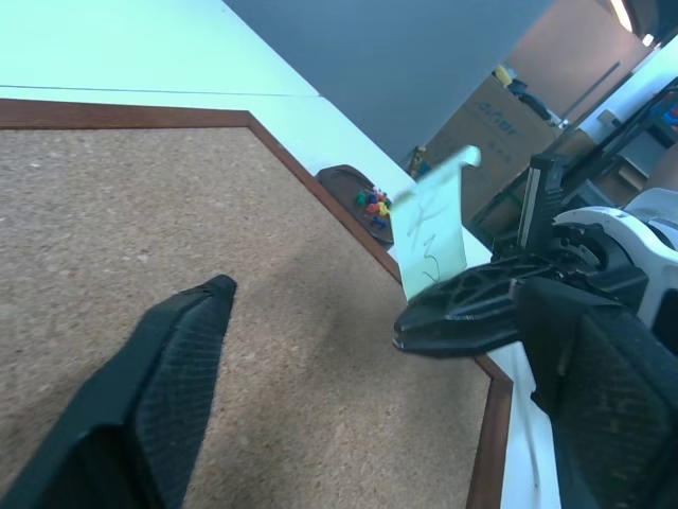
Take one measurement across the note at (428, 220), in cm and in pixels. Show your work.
Actual size: about 3.1 cm
Opposite edges: (391, 216), (462, 225)
Apparent size = sqrt((462 - 391)^2 + (225 - 216)^2) = 72 px
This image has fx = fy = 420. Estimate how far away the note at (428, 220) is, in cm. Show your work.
Depth = focal length * actual size / apparent size = 420 * 3.1 / 72 = 18.1 cm
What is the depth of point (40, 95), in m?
0.201
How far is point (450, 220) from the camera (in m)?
0.182
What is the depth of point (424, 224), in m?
0.186
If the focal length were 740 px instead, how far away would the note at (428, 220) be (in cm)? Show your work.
Depth = focal length * actual size / apparent size = 740 * 3.1 / 72 = 31.9 cm
